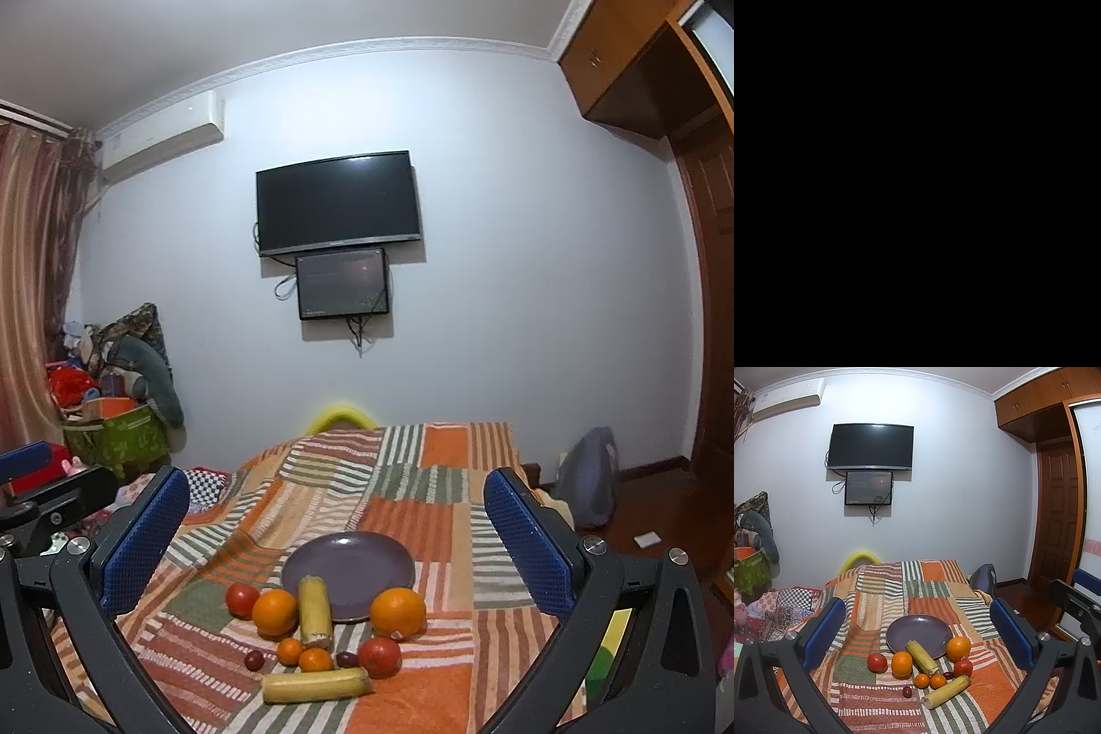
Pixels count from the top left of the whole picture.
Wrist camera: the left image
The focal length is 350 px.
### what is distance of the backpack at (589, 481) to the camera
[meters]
Roughly 1.235 meters from the viewpoint.

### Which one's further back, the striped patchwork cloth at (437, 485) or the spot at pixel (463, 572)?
Looks like the striped patchwork cloth at (437, 485).

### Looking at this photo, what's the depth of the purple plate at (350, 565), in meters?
Looks like 0.465 meters.

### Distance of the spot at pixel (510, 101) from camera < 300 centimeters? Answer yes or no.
Yes

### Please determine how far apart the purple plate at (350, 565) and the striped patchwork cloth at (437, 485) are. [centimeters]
They're about 28.1 centimeters apart.

